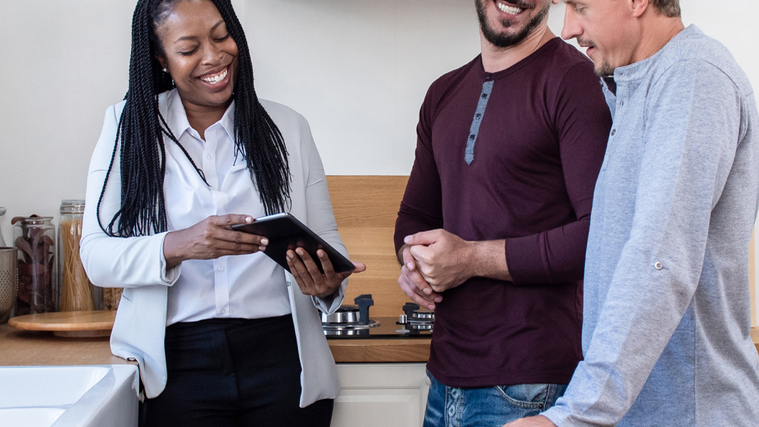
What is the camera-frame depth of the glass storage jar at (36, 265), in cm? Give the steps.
Edge pixels: (33, 214), (36, 313)
Actual size across the view: about 25.2 cm
Size in pixels = sqrt((36 - 33)^2 + (313 - 214)^2) = 99 px
Focal length: about 800 px
Distance = focal length * actual size / size in pixels = 800 * 25.2 / 99 = 203.6 cm
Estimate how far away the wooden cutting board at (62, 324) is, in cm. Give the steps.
Edge pixels: (8, 324), (114, 322)
Actual size across the view: about 24.2 cm
Size in pixels = sqrt((114 - 8)^2 + (324 - 322)^2) = 106 px
Distance = focal length * actual size / size in pixels = 800 * 24.2 / 106 = 182.6 cm
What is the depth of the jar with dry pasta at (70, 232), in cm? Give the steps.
Edge pixels: (81, 199), (81, 310)
Actual size across the view: about 28.7 cm
Size in pixels = 310 - 199 = 111 px
Distance = focal length * actual size / size in pixels = 800 * 28.7 / 111 = 206.8 cm
